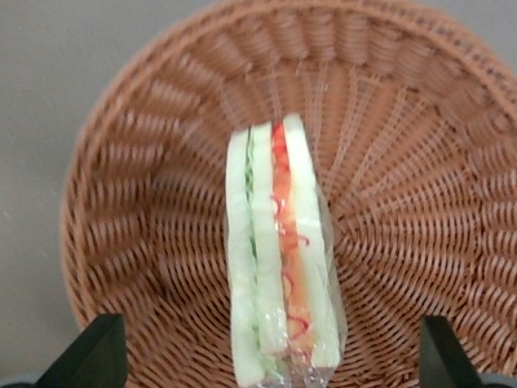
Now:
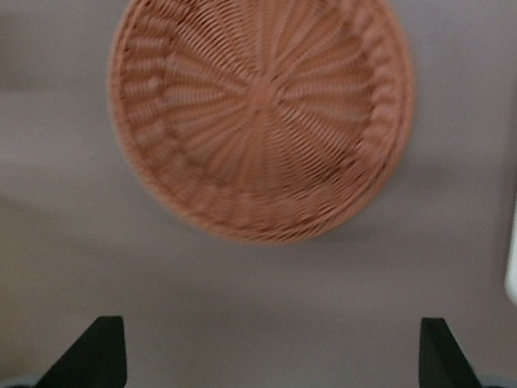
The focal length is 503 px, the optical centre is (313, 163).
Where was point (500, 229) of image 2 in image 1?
out of view
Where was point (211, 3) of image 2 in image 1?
[287, 72]
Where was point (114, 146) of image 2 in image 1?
[47, 218]
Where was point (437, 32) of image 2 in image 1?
out of view
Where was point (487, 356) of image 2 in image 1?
out of view
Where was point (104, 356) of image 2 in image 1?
on the gripper
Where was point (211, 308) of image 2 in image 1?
out of view
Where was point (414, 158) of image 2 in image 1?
out of view
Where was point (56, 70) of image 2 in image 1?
[3, 72]
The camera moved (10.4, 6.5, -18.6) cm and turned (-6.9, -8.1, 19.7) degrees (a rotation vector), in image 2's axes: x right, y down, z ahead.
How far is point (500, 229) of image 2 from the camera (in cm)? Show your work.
In image 1: out of view, so can't triangulate
Depth by eye ≈ 53.5 cm
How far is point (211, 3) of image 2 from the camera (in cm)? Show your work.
In image 1: (287, 72)
Lens distortion: small
Without the rotation = (287, 72) rotated by (6.9, 8.1, -19.7) degrees = (317, 11)
Disparity in x = 317 - 211 = 106 px
Pixels from centre = 317 - 313 = 4 px
Depth = (focal length × move right - pixels from centre × move ahead) / disparity = (503 × 10.4 - 4 × (-18.6)) / 106 = (5231.2 - (-74.4)) / 106 = 5305.6 / 106 = 50.1 cm
